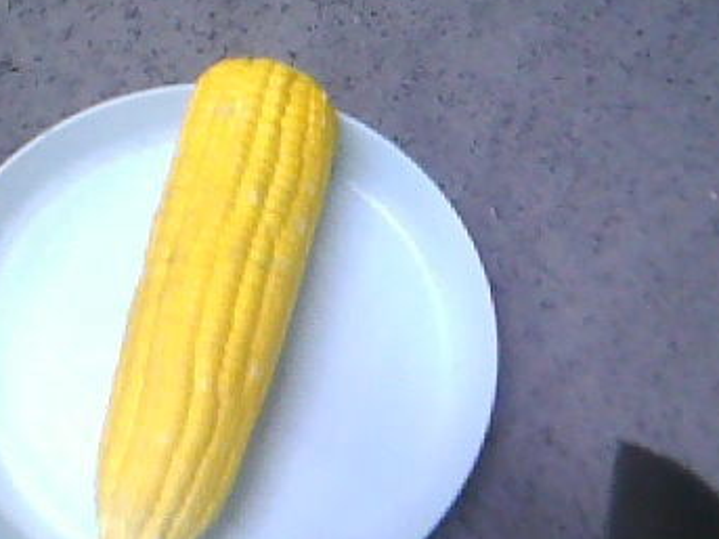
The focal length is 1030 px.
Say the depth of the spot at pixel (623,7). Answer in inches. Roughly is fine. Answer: 16 in.
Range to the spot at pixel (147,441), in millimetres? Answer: 286 mm.
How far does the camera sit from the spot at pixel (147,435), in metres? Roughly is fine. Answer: 0.29 m.
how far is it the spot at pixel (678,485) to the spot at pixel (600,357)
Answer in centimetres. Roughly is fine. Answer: 25 cm.
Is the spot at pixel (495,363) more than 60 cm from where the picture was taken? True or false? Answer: False.
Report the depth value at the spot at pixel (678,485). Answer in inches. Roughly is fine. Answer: 4 in.
